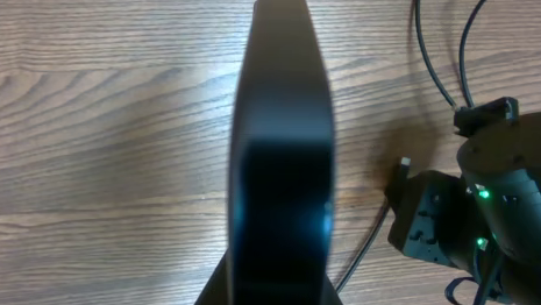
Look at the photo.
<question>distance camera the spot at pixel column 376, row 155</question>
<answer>0.388 m</answer>
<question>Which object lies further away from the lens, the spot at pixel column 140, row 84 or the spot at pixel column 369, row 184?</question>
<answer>the spot at pixel column 369, row 184</answer>
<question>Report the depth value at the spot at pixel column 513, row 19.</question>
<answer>0.402 m</answer>
